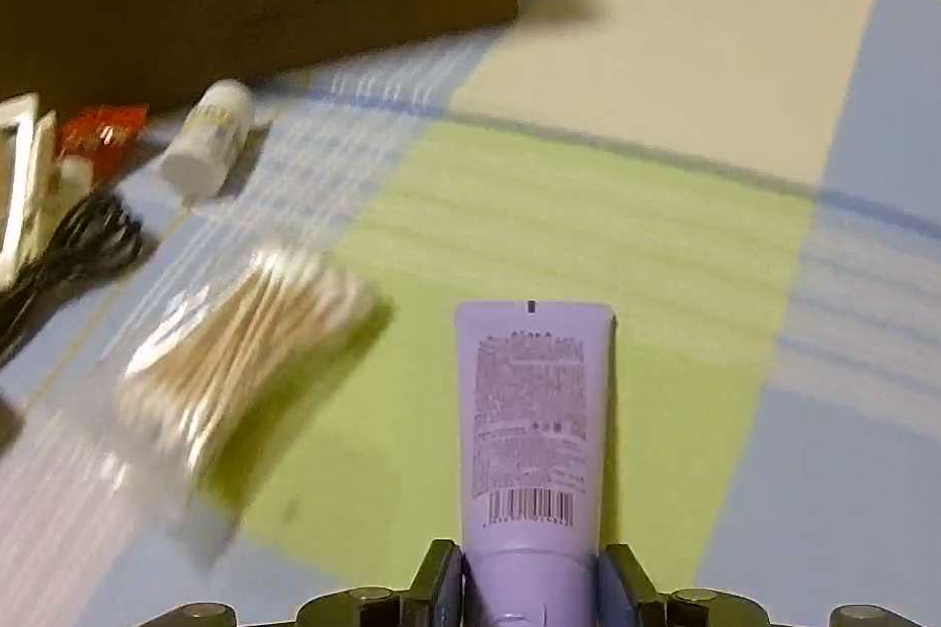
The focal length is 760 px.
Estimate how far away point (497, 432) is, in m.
0.15
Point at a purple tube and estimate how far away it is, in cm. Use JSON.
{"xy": [533, 363], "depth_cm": 16.9}
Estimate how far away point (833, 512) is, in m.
0.18
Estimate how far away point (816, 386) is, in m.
0.20
